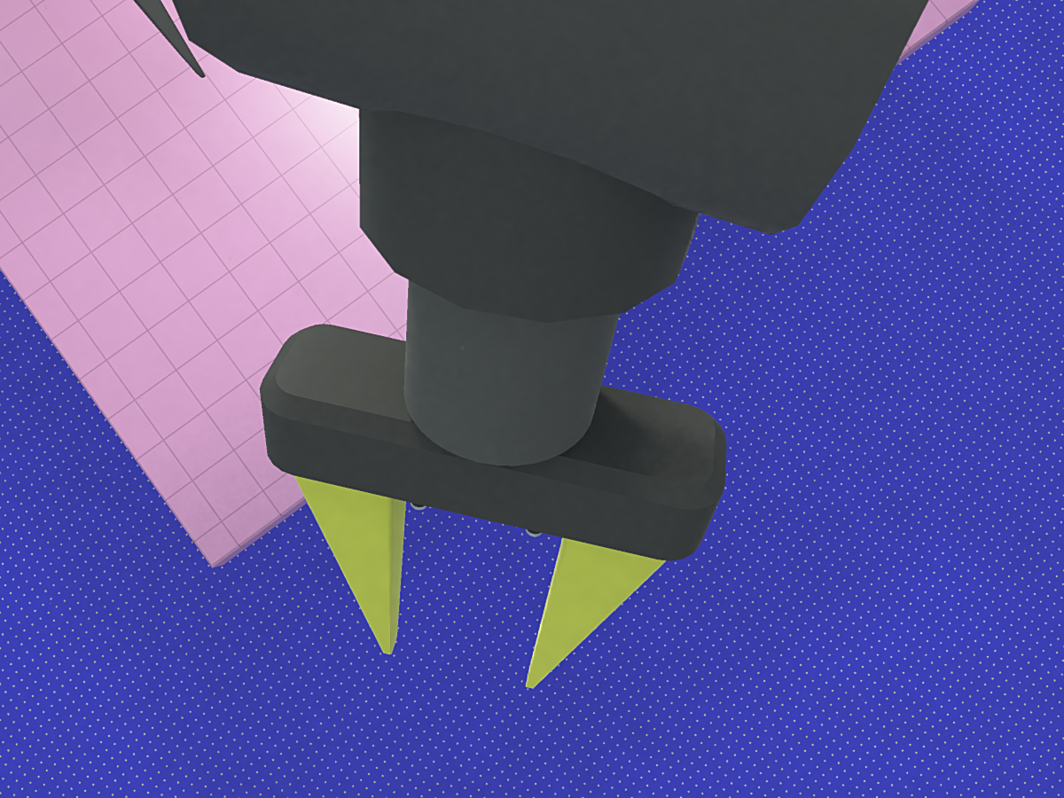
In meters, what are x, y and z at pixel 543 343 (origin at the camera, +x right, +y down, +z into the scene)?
(0.002, -0.012, 0.199)

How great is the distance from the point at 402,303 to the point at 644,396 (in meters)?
0.492

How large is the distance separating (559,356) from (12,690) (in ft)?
4.725

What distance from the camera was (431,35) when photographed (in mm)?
132

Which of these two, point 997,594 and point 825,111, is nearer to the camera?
point 825,111

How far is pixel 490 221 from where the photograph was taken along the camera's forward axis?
0.163 meters

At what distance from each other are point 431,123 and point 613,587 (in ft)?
0.555

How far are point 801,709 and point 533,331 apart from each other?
130.0 centimetres

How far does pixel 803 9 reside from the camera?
0.383 ft

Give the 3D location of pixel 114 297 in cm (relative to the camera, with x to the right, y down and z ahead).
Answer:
(-33.3, -8.1, 72.2)

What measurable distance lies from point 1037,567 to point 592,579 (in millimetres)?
1325

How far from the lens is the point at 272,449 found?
0.825 feet

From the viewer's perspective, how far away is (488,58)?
0.437 feet

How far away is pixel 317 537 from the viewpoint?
1.359m

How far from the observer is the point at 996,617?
135.2cm

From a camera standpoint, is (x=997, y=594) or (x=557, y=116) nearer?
(x=557, y=116)

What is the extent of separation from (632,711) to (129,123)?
1.029 meters

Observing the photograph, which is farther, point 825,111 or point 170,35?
point 170,35

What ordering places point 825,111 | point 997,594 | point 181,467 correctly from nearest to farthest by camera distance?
point 825,111, point 181,467, point 997,594

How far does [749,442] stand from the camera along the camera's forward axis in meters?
1.375

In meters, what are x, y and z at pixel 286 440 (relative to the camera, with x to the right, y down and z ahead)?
(-0.066, 0.011, 0.245)

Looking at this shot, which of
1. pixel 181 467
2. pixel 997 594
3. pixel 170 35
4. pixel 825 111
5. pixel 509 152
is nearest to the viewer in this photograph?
pixel 825 111

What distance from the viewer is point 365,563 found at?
0.299 m
